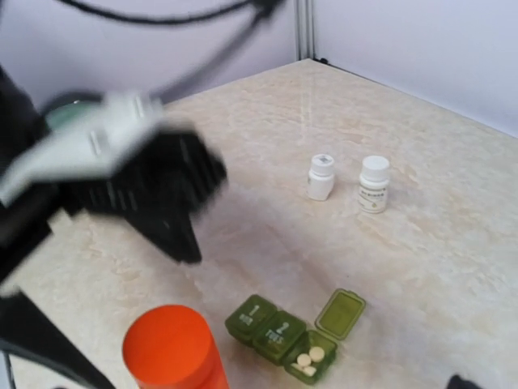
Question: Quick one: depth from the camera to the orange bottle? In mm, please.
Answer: 212 mm

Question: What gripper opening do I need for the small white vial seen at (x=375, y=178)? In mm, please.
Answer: 32 mm

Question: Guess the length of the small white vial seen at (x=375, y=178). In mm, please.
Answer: 64 mm

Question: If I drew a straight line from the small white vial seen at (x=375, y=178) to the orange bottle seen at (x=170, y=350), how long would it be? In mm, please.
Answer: 299 mm

